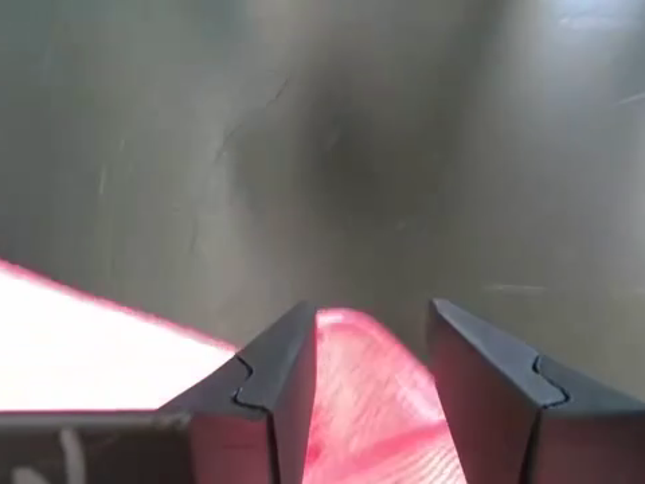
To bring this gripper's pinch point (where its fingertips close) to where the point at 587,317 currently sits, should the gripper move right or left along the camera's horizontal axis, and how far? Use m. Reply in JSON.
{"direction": "right", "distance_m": 0.079}

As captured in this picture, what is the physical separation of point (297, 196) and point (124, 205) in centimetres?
6.1

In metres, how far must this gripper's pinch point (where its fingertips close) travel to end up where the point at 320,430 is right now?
0.04

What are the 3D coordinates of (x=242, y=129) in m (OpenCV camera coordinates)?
(-0.031, -0.043, 0.170)

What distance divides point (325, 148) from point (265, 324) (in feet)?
0.23

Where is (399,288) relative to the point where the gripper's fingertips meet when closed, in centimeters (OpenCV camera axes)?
(1.3, -0.4, 3.9)

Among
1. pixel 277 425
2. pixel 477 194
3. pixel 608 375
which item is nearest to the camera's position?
pixel 277 425

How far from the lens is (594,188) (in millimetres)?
168

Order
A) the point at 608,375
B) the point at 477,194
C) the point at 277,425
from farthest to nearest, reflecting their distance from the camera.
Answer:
the point at 477,194 > the point at 608,375 > the point at 277,425

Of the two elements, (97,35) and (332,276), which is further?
(97,35)

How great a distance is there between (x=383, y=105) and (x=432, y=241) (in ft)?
0.20

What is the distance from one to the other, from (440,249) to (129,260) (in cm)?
10.7

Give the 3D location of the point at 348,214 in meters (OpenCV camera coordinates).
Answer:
(0.010, -0.010, 0.158)

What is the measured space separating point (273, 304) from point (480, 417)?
8.2 cm

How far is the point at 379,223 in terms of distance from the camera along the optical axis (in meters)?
0.16

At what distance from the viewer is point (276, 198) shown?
0.16m

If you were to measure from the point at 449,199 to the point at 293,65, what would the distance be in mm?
86

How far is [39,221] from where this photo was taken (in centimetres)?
15.1

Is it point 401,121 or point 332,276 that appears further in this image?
point 401,121

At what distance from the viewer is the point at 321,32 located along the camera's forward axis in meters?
0.19

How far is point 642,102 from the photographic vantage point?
0.614ft

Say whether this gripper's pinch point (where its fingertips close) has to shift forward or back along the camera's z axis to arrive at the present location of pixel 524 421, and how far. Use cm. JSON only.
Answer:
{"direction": "back", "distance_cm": 4.8}

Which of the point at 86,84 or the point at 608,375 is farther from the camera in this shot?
the point at 86,84

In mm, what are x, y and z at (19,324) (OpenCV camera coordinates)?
(-94, 26, 136)

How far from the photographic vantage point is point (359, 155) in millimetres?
168

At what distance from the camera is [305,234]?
0.505ft

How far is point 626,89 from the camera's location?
0.19 m
